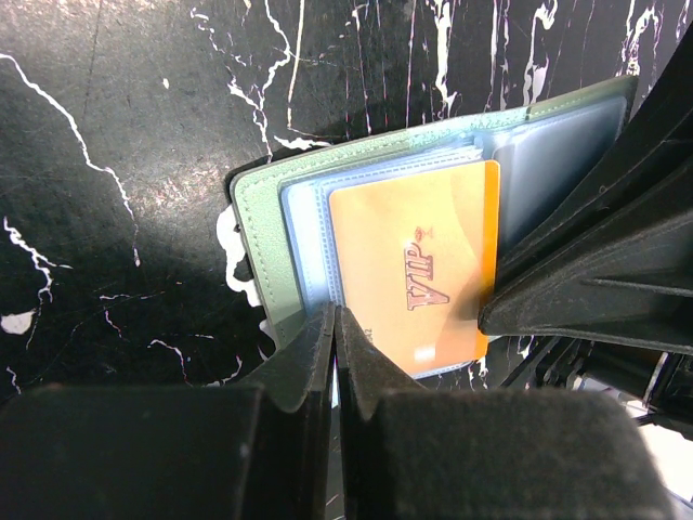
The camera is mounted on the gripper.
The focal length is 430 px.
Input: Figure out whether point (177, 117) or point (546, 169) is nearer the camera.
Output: Point (177, 117)
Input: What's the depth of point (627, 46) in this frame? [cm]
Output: About 27.3 cm
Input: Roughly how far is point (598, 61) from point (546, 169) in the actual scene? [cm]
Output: About 15.8 cm
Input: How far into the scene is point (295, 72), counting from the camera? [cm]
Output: About 12.0 cm
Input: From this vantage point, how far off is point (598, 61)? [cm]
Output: About 25.1 cm
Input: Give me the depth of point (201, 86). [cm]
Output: About 10.5 cm
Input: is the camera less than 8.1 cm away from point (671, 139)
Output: No
